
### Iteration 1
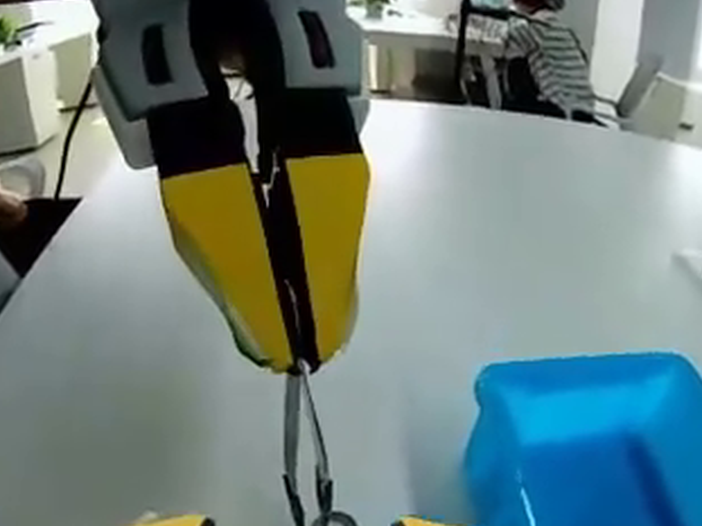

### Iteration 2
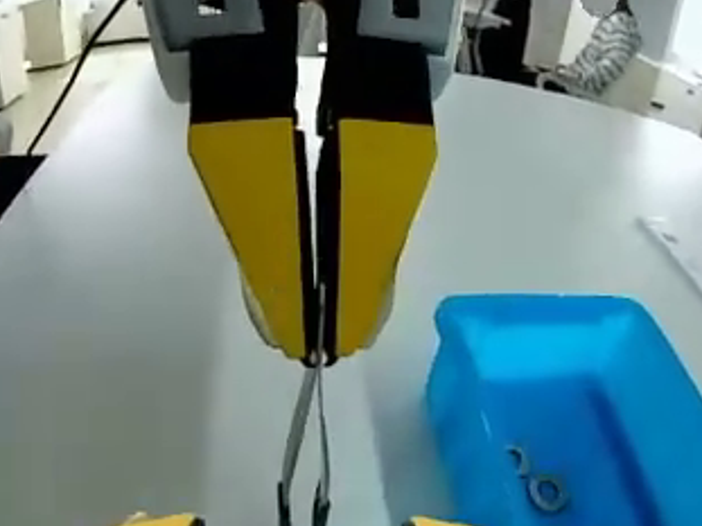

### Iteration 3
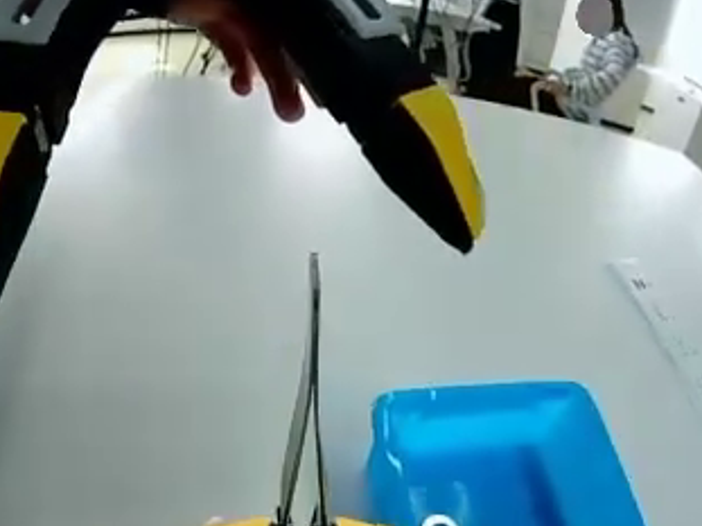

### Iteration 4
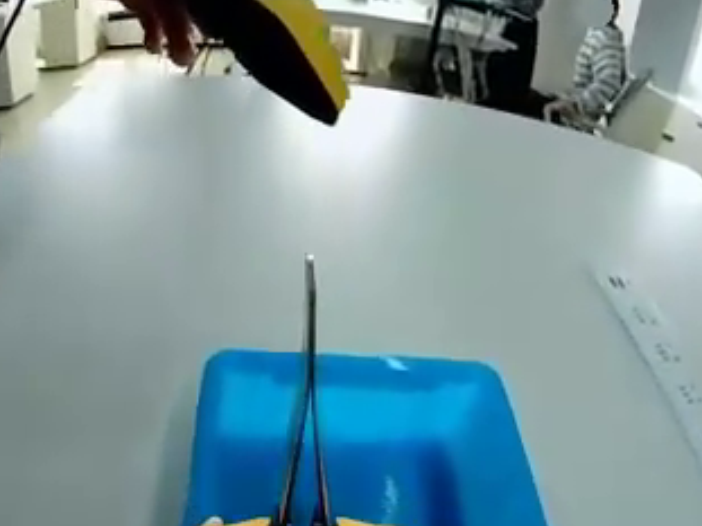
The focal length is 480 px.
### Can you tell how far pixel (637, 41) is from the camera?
3142 millimetres

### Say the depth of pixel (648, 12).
2984 millimetres

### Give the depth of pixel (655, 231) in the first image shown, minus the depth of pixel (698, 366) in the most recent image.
126 millimetres

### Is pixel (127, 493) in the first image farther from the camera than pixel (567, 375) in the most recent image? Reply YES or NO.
NO

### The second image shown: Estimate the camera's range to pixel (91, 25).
3488 millimetres

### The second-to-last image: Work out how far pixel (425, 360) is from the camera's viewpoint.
298 millimetres

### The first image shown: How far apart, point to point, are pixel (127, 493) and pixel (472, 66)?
2422 millimetres

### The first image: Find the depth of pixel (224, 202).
100 millimetres

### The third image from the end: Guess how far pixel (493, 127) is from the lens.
554 millimetres

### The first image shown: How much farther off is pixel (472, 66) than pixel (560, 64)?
380 millimetres

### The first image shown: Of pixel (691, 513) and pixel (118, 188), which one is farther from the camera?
Pixel (118, 188)

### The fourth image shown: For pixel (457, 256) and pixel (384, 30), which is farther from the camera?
Pixel (384, 30)

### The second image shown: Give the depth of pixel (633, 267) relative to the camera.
347 millimetres

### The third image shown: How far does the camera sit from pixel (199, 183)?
424 millimetres

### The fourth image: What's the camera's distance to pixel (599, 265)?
397 millimetres

